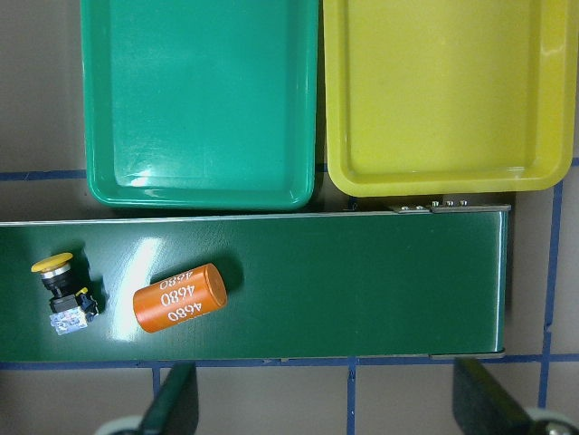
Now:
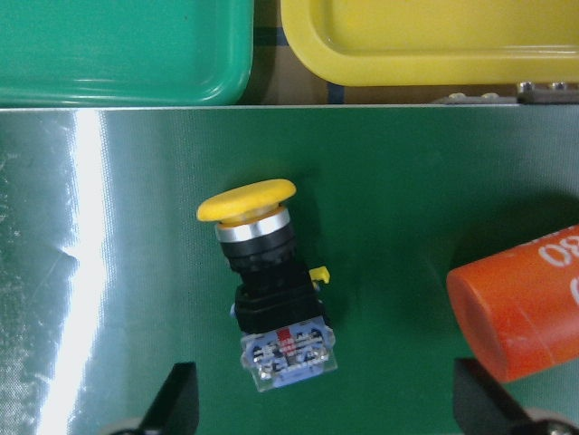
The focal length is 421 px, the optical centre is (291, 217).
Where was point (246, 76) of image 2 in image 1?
[311, 192]
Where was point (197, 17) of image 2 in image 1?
[286, 160]
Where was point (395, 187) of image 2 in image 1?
[378, 247]
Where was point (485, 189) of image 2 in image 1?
[416, 248]
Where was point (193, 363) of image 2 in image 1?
on the gripper
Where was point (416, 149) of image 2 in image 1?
[386, 232]
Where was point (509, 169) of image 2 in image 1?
[427, 240]
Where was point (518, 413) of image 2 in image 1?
on the gripper
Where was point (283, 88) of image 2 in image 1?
[327, 192]
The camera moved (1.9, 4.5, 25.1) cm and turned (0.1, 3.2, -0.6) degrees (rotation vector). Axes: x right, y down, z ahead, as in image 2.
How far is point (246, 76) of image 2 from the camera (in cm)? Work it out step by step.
Match in image 1: (311, 192)
Lens distortion: small
Without the rotation = (311, 192) rotated by (-0.1, -3.2, 0.6) degrees = (288, 193)
Shift in y = 193 - 76 = 117 px
Pixels from centre = 193 - 217 = -24 px
Depth = (focal length * move down - pixels from centre * move ahead) / shift = (421 * 4.5 - (-24) * 25.1) / 117 = (1894.5 - (-602.4)) / 117 = 2496.9 / 117 = 21.3 cm
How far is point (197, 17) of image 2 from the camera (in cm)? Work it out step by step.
Match in image 1: (286, 160)
Lens distortion: small
Without the rotation = (286, 160) rotated by (-0.1, -3.2, 0.6) degrees = (263, 160)
Shift in y = 160 - 17 = 143 px
Pixels from centre = 160 - 217 = -57 px
Depth = (focal length * move down - pixels from centre * move ahead) / shift = (421 * 4.5 - (-57) * 25.1) / 143 = (1894.5 - (-1430.7)) / 143 = 3325.2 / 143 = 23.3 cm
